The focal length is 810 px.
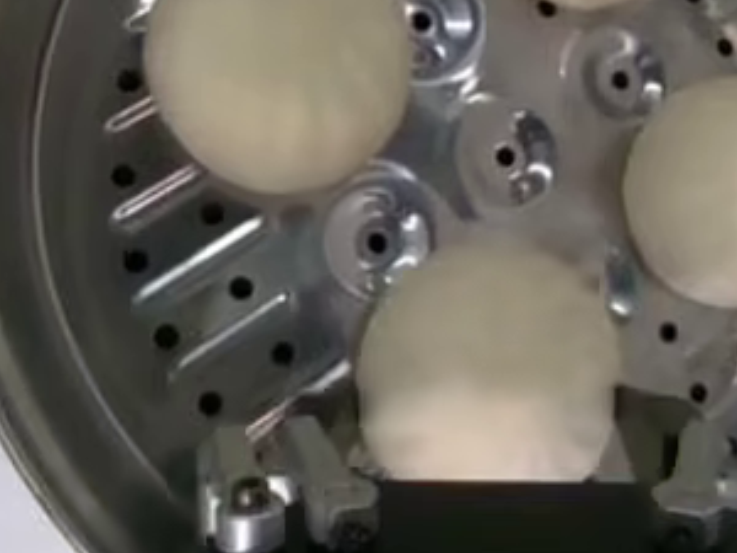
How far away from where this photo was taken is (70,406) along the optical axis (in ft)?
0.728

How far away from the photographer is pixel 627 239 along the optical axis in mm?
257

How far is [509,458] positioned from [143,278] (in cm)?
11.4

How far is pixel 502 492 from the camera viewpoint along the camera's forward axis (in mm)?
162

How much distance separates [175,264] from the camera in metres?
0.237

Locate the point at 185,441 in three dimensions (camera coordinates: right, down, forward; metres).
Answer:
(-0.052, 0.047, 0.242)

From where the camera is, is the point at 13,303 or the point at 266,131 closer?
the point at 13,303

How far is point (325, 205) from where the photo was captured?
242mm

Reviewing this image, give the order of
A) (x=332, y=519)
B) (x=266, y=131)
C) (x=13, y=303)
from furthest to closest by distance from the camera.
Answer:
(x=266, y=131), (x=13, y=303), (x=332, y=519)

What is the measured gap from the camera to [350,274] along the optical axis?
0.242m

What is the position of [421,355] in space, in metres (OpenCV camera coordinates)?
(0.016, 0.022, 0.233)

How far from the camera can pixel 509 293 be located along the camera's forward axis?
0.766 ft

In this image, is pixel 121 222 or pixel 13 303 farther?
pixel 121 222

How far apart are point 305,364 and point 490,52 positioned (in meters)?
0.113

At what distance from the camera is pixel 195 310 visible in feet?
0.778

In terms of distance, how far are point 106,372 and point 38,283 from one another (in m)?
0.030

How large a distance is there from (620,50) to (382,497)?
172mm

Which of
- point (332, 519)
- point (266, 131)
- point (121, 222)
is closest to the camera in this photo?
point (332, 519)

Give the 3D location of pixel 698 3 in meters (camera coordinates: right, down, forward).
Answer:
(0.114, -0.094, 0.261)

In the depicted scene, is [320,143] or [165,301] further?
[165,301]

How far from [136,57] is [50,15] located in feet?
0.091

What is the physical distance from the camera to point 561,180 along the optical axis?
0.832ft

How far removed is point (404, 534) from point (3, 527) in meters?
0.275
